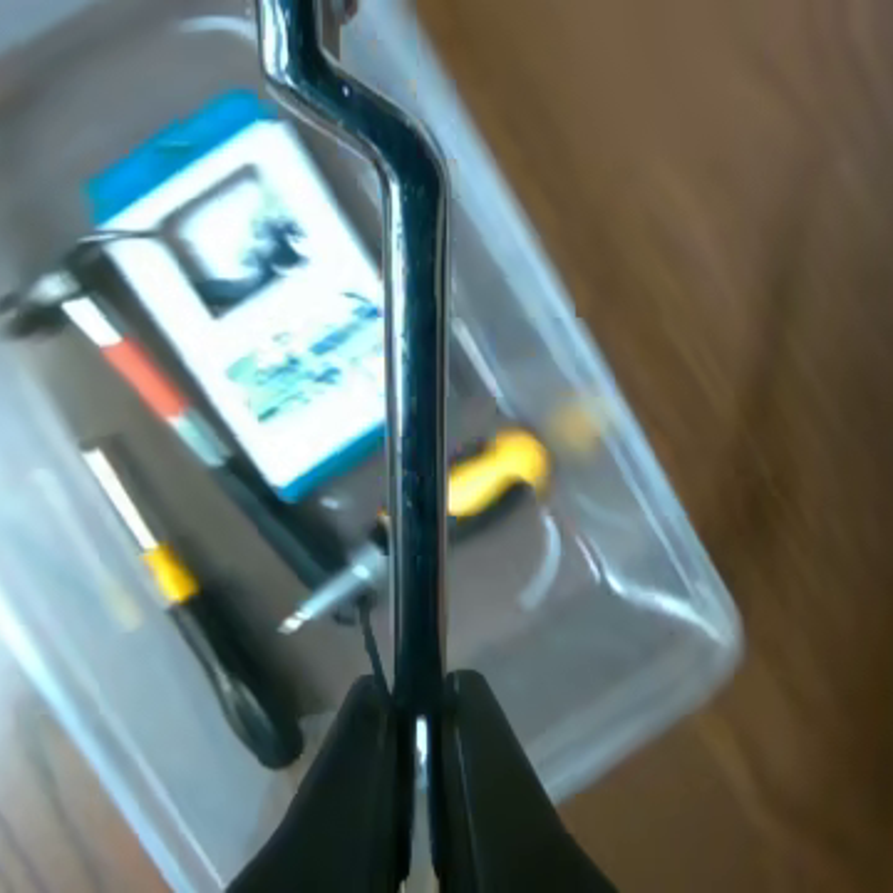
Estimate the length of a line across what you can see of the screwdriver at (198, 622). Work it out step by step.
Real span ≈ 15.0 cm
Edge pixels: (84, 448), (291, 763)
Apparent span = √((291 - 84)² + (763 - 448)²) = 377 px
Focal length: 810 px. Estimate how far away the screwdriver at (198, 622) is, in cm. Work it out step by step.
Distance = focal length · real span / apparent span = 810 · 15.0 / 377 = 32.2 cm
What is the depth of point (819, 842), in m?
0.354
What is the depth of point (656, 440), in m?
0.344
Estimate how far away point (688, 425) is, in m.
0.345
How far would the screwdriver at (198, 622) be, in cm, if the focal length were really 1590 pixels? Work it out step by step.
Distance = focal length · real span / apparent span = 1590 · 15.0 / 377 = 63.3 cm
